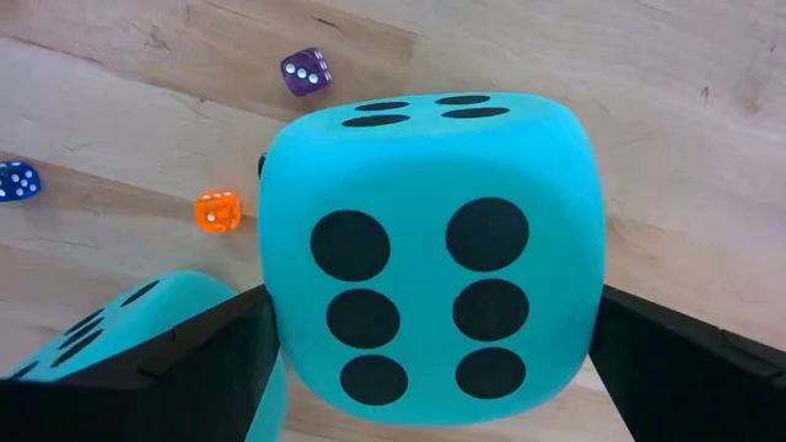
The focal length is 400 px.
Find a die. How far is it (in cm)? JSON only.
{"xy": [430, 253], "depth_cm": 8.6}
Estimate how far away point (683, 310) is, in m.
0.181
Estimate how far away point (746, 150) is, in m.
0.152
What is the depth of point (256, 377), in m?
0.088
